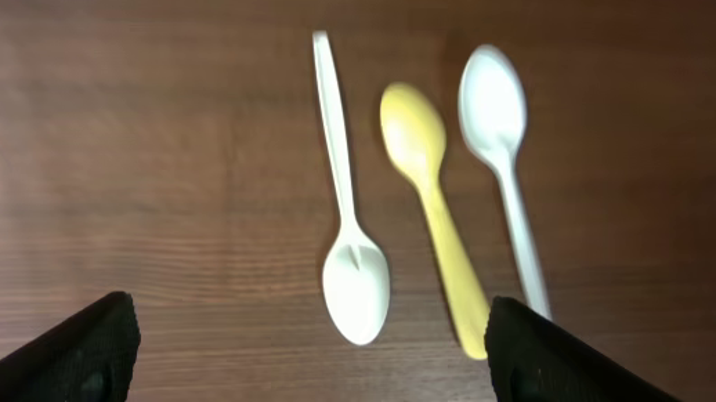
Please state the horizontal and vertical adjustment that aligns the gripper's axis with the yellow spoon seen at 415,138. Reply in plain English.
Move the gripper 5cm to the right and 2cm down.
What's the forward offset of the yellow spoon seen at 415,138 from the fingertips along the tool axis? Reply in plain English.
Still 15cm.
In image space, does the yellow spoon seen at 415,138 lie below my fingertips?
No.
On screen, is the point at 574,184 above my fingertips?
Yes.
